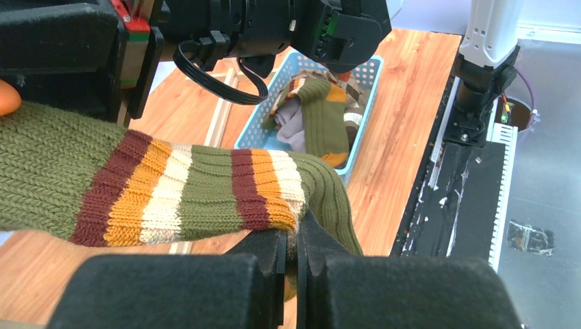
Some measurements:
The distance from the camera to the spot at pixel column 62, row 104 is 107 mm.
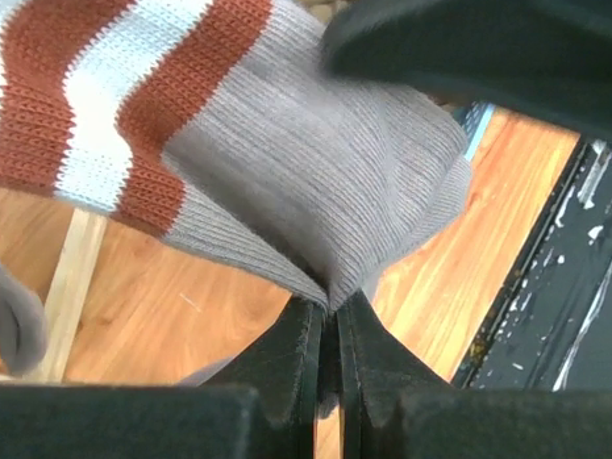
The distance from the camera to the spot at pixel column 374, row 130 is 111 mm.
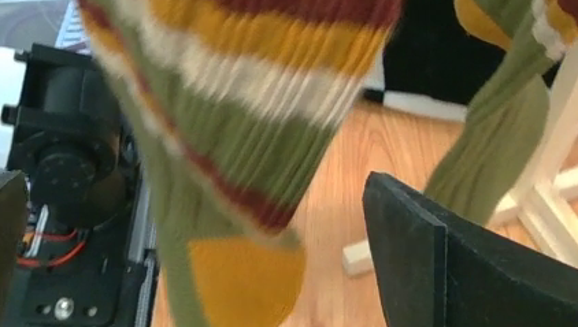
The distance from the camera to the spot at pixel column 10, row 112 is 331 mm.
